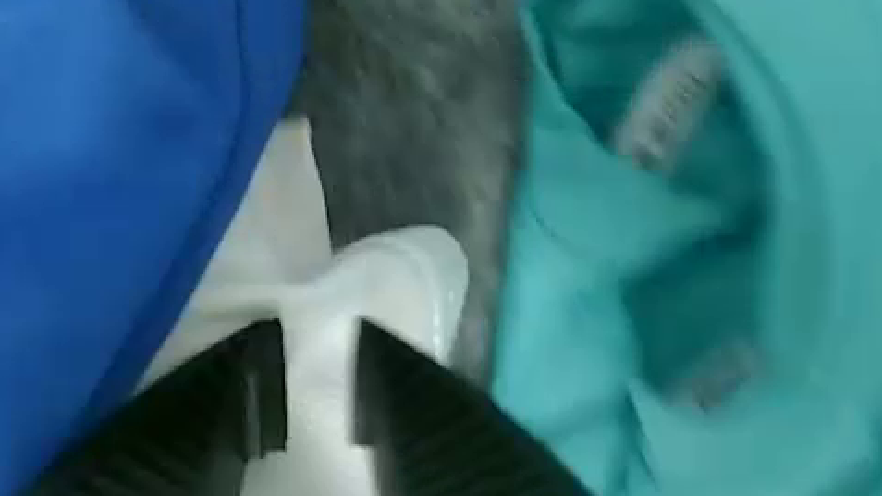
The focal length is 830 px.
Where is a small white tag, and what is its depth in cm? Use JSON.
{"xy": [675, 97], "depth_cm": 14.8}
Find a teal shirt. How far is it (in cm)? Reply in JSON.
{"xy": [720, 247], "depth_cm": 15.0}
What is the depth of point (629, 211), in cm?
14.9
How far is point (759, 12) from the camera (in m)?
0.131
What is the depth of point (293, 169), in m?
0.165
